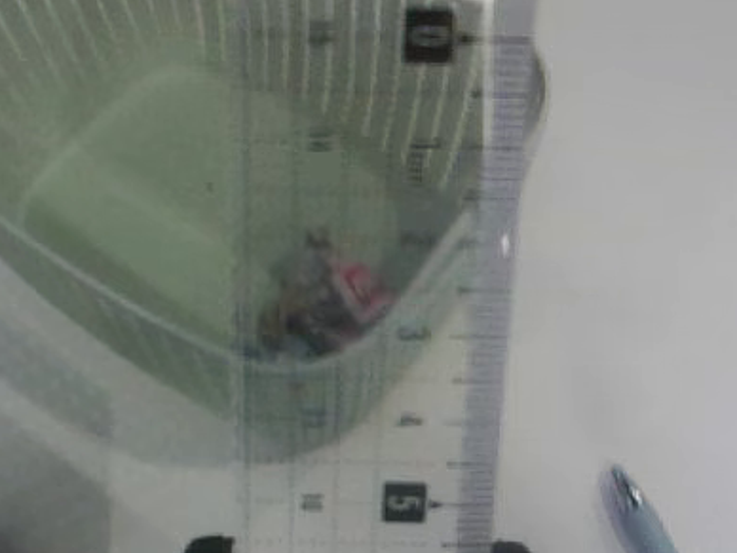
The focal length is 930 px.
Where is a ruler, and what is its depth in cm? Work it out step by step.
Pixel: (367, 443)
Edge pixels: (235, 411), (499, 413)
Span in pixels = sqrt((499 - 235)**2 + (413 - 411)**2) = 264 px
Actual span ~ 3.0 cm
Distance from the camera = focal length * actual span / span in pixels = 930 * 3.0 / 264 = 10.6 cm
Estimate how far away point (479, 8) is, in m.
0.093
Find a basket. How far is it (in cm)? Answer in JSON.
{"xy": [63, 101], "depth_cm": 40.2}
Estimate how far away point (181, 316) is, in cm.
37.0
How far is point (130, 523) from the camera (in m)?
0.335
